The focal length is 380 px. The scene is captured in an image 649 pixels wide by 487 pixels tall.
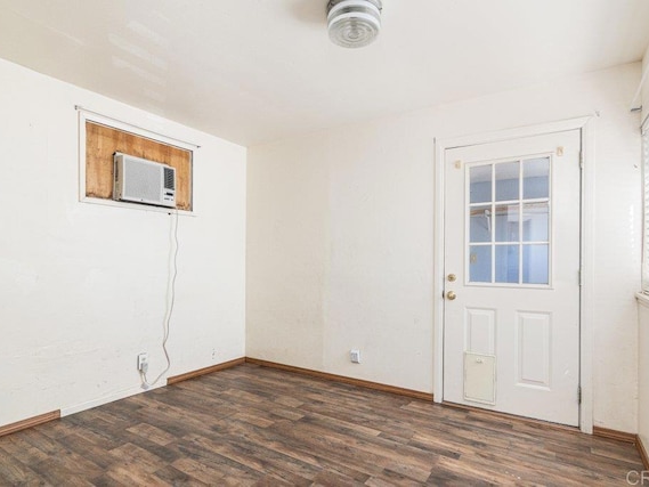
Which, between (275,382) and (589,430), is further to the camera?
(275,382)

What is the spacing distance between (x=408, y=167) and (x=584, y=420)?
227cm

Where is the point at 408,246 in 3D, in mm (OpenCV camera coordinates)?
(741, 30, 3328)

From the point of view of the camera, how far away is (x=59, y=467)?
2196 mm

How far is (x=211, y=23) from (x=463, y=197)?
2.17 m

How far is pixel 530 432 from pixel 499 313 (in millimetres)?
829

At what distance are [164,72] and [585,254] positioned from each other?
3181mm

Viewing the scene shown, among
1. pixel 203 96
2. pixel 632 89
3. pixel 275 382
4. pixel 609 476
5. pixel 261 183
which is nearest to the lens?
pixel 609 476

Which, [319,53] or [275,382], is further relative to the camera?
[275,382]

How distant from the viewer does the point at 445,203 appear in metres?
3.15

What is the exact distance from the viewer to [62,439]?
98.6 inches

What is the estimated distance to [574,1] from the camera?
1.90 metres

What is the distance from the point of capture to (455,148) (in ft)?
10.2

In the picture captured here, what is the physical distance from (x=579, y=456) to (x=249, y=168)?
3.89m

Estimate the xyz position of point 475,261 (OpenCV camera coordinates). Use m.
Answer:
(1.21, 0.15, 3.03)

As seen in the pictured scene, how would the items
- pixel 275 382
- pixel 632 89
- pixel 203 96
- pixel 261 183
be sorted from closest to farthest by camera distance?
pixel 632 89
pixel 203 96
pixel 275 382
pixel 261 183

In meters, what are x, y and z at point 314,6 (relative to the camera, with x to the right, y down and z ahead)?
(-0.05, -1.23, 1.97)

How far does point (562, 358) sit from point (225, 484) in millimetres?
2344

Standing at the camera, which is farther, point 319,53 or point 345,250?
point 345,250

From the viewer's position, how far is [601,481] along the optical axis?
6.60 feet

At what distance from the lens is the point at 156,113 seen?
346 cm

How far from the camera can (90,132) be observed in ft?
9.95

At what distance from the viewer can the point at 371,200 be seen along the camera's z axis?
3.54m
